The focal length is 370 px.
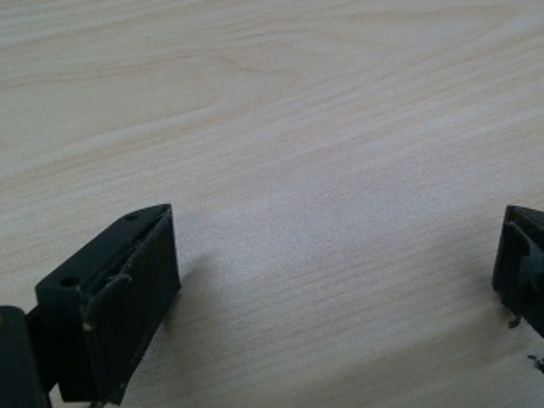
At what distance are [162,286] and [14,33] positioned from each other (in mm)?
147

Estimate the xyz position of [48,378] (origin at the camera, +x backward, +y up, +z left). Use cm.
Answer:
(-6.2, -2.8, 3.6)

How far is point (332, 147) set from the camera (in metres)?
0.122

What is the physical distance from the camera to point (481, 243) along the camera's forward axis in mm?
101

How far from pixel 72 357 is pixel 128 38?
136 millimetres

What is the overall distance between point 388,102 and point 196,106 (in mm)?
69

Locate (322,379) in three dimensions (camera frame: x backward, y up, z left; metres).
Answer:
(-0.090, -0.044, -0.013)

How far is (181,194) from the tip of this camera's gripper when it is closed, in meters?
0.049

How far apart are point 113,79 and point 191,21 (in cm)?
4.1

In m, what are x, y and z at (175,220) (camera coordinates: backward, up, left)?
(-0.114, -0.005, 0.029)

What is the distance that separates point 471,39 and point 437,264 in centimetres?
9.6

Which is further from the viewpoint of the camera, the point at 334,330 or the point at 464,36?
the point at 464,36

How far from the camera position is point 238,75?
141 millimetres

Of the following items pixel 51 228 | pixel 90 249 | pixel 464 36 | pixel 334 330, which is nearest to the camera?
pixel 90 249

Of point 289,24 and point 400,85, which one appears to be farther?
point 289,24

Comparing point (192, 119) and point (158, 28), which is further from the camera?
point (158, 28)

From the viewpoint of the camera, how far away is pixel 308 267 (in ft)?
0.341

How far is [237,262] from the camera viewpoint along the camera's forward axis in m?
0.107

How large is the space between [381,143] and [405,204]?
0.077ft

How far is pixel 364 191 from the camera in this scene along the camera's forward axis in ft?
0.371

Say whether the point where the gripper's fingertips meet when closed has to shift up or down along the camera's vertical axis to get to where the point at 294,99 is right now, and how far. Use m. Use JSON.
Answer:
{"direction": "up", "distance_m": 0.045}

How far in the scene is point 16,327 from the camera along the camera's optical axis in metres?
0.058

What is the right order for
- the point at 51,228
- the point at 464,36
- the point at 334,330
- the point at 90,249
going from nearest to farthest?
the point at 90,249 → the point at 334,330 → the point at 51,228 → the point at 464,36

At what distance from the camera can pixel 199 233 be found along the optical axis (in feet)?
0.369

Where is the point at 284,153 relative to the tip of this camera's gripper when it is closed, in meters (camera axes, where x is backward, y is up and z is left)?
(-0.010, 0.024, 0.015)

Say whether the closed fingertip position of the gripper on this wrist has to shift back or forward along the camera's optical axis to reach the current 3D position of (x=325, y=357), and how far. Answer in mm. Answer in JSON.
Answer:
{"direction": "back", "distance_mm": 20}

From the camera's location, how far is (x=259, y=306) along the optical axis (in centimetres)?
10.0
